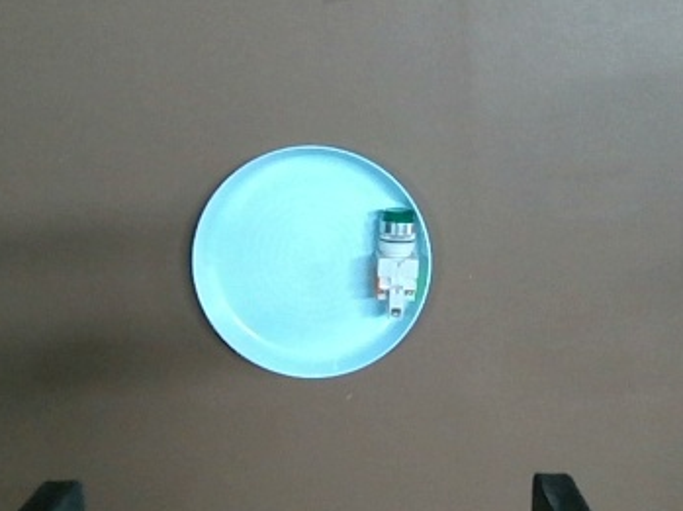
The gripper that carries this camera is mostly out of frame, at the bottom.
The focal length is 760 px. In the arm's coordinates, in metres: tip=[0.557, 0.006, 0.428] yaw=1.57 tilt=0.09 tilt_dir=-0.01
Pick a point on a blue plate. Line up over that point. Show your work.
Blue plate: at (286, 228)
Going straight down, the gripper lands at: (347, 188)
Error right in the image ≈ -0.048 m
Error up in the image ≈ -0.030 m
Image right, in the arm's axes = (cos(yaw), sin(yaw)) = (cos(1.57), sin(1.57)) = (0.001, 1.000)
Image up, in the arm's axes = (-sin(yaw), cos(yaw)) = (-1.000, 0.001)
Move = error right · image right + error up · image up = -0.048 · (0.001, 1.000) + (-0.030) · (-1.000, 0.001) = (0.030, -0.048) m
Target = tip + move = (0.557, 0.006) + (0.030, -0.048) = (0.587, -0.042) m
Distance to move = √(0.030² + (-0.048)²) = 0.057 m
Already lined up (within 0.02 m)? 0.057 ≥ 0.02, so no
